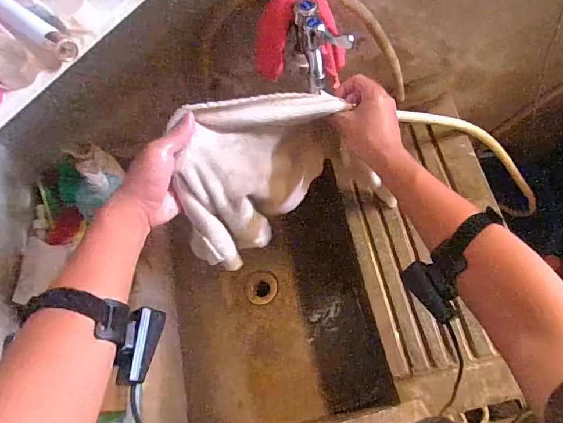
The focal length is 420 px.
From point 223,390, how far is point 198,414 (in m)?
0.063

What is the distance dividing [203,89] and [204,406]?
2.027ft

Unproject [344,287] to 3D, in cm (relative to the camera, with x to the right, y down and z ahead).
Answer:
(14.3, 16.7, 91.4)

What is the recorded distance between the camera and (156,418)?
2.505 feet

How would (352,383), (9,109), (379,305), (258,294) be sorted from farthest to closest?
(258,294)
(352,383)
(379,305)
(9,109)

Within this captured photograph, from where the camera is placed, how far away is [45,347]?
0.359 m

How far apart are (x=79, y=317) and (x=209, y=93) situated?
46.5 centimetres

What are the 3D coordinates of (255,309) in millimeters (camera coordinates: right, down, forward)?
(-50, 212, 940)

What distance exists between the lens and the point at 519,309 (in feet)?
1.145

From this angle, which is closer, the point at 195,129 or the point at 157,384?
the point at 195,129

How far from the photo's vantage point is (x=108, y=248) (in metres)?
0.422

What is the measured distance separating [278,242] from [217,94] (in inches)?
14.33

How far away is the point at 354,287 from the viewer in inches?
35.63

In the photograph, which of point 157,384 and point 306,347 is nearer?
point 157,384

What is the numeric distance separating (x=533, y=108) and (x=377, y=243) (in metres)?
0.599

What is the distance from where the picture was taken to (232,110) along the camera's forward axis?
49.2cm

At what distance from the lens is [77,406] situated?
355 mm

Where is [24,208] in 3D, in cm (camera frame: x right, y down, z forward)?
(-45.2, -0.8, 82.6)

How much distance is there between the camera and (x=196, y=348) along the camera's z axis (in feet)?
3.037

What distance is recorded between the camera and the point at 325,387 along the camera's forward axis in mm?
869

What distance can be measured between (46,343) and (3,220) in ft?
1.631

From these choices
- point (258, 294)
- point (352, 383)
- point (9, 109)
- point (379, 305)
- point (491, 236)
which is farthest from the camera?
point (258, 294)

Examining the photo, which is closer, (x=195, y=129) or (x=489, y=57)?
(x=195, y=129)
